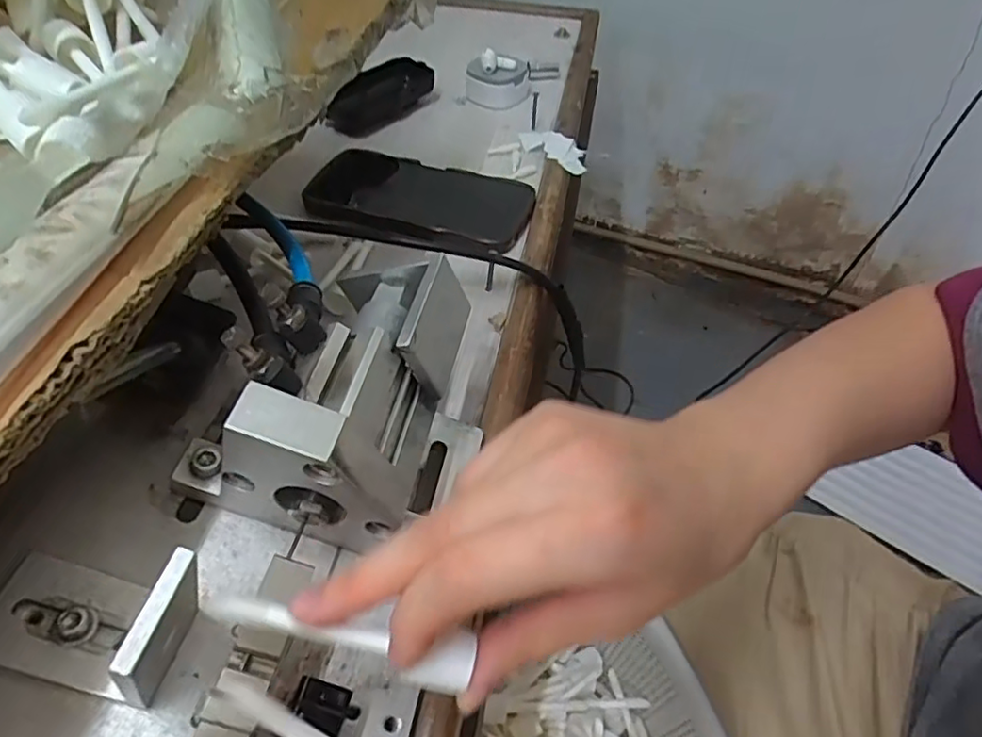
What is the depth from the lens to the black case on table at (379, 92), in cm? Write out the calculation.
Edge pixels: (326, 124), (433, 69)
Actual span across the view ≈ 11.1 cm
Span in pixels = √((433 - 326)² + (124 - 69)²) = 120 px
Focal length ≈ 620 px
Depth = focal length × actual span / span in pixels = 620 × 11.1 / 120 = 57.4 cm
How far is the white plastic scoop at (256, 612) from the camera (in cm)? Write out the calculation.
Edge pixels: (202, 610), (477, 652)
Actual span across the view ≈ 8.5 cm
Span in pixels = √((477 - 202)² + (652 - 610)²) = 278 px
Depth = focal length × actual span / span in pixels = 620 × 8.5 / 278 = 19.0 cm
